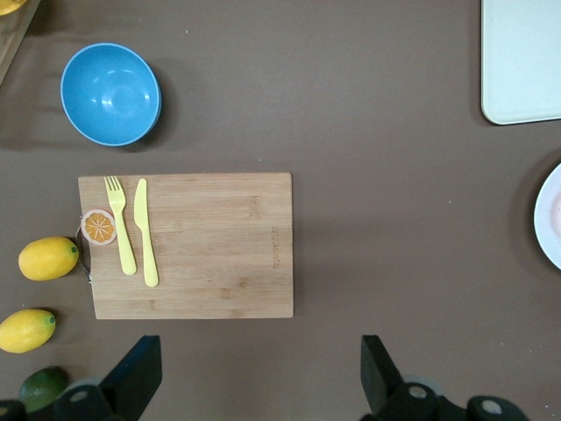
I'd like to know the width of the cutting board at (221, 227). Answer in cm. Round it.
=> It measures about 32 cm.
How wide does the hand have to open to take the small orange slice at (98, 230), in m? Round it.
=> Somewhere near 0.05 m.
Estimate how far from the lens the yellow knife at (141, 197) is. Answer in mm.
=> Its depth is about 522 mm.
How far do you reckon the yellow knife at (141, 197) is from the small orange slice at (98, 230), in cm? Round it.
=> Just about 9 cm.
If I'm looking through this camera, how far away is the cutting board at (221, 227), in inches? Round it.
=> About 21 in.
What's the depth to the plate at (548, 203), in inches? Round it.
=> 21 in from the camera.
